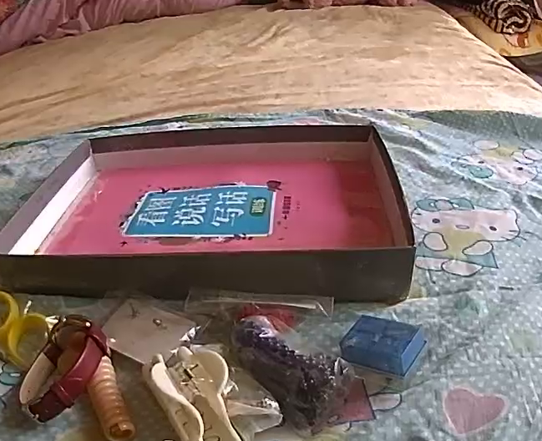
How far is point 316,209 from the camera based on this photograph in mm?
430

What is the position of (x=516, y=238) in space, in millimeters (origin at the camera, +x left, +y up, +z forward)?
(-199, -7, 383)

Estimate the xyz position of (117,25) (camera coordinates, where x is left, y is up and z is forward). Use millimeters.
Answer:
(476, 651, 1535)

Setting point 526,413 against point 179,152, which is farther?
point 179,152

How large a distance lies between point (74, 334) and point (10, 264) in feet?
0.282

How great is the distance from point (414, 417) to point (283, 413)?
72 millimetres

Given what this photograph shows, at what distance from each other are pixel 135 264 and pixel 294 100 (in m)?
0.454

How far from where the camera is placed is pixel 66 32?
1.530 meters

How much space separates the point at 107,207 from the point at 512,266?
0.350 metres

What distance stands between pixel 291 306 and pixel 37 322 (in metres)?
0.172

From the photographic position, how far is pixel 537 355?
278 millimetres

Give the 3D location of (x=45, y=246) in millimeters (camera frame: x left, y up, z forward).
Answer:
(192, -18, 409)

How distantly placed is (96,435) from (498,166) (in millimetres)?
464

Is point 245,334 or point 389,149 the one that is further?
point 389,149

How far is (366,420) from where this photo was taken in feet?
0.823

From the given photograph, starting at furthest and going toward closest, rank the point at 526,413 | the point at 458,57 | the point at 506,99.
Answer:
the point at 458,57 → the point at 506,99 → the point at 526,413

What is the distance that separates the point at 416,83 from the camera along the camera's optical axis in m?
0.795

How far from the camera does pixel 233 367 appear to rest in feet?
0.918

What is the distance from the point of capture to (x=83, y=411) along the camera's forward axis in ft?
0.884

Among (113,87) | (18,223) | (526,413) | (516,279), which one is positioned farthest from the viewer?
(113,87)

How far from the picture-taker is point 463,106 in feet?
2.274

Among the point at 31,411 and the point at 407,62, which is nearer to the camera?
the point at 31,411

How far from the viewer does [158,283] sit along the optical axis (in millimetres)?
333
